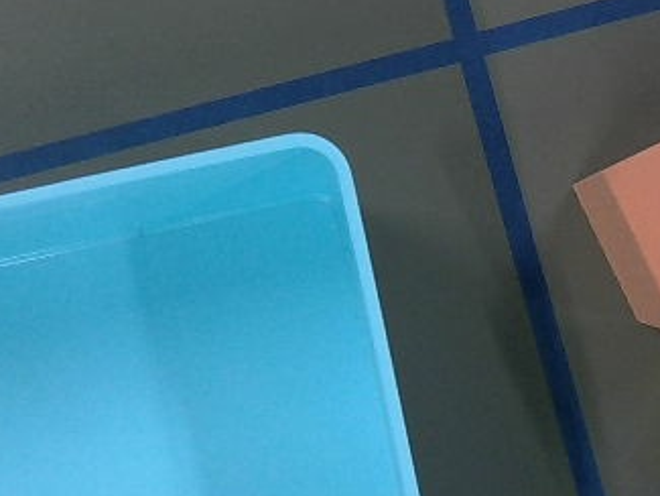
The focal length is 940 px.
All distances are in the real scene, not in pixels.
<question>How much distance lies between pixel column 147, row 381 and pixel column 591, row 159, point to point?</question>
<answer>Close to 19.7 cm.</answer>
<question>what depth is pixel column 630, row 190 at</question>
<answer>Approximately 31.5 cm.</answer>
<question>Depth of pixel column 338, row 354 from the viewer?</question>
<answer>Roughly 37.5 cm.</answer>
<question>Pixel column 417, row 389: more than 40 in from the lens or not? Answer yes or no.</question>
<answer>no</answer>
